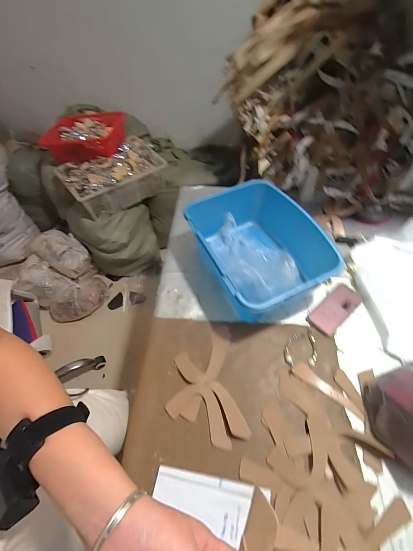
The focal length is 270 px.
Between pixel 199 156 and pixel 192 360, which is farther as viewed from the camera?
pixel 199 156

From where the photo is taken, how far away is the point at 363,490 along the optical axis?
1.619ft

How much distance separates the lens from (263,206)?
0.793 metres

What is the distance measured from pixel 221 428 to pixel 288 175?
2.539ft

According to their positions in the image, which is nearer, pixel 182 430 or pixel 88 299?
pixel 182 430

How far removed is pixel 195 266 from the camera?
803 millimetres

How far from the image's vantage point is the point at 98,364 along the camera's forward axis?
129.3 cm

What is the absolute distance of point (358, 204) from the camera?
83.7cm

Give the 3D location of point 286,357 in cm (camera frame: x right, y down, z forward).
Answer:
(18.8, 19.1, 62.7)

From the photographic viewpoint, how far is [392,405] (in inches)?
19.70

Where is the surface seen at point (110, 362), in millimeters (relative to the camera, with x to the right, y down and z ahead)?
(-483, 438, 1343)

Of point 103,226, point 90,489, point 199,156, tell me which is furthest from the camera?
point 199,156

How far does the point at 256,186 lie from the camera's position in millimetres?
750

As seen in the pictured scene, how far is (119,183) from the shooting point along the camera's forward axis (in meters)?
1.285

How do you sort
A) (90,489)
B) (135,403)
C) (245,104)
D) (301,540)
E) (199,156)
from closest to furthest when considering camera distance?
(90,489) < (301,540) < (135,403) < (245,104) < (199,156)

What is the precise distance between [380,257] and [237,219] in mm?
420

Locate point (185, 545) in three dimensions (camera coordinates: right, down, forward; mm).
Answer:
(-17, 214, 212)

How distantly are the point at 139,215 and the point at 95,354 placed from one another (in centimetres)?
76.6

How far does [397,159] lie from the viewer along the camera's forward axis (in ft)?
2.656

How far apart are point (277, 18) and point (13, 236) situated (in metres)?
1.715

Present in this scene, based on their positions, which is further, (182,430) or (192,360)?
(192,360)

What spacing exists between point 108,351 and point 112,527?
1.259 metres

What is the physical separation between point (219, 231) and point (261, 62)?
25.04 inches
